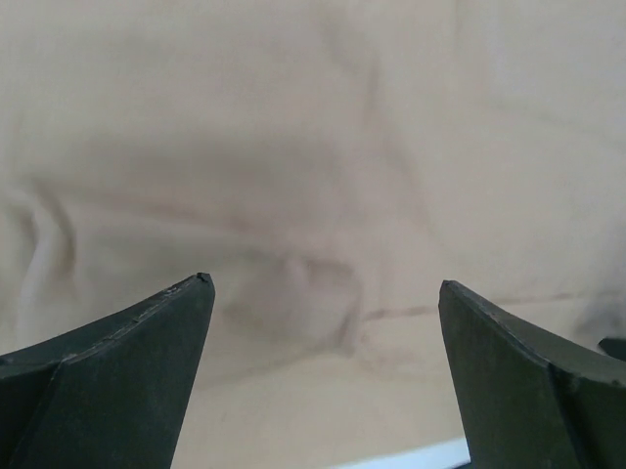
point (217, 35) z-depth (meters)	0.209
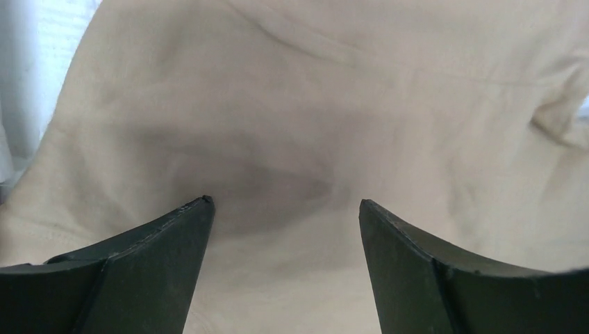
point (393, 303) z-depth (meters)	0.095
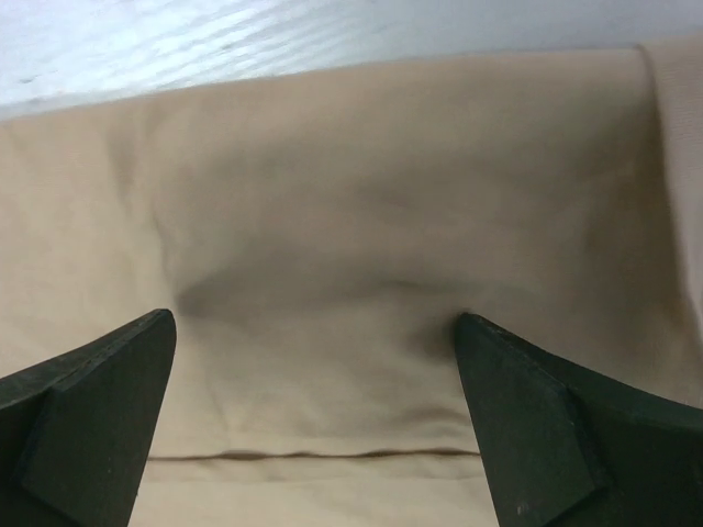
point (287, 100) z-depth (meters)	0.126
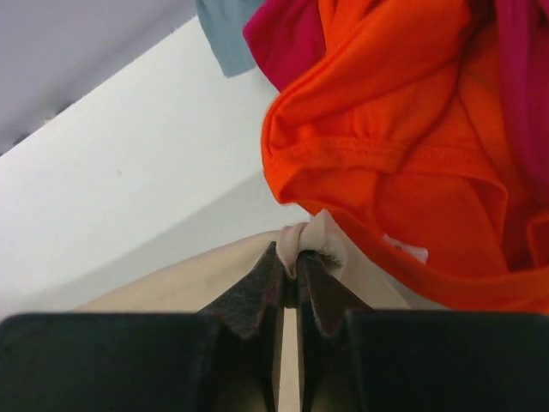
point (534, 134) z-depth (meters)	0.161
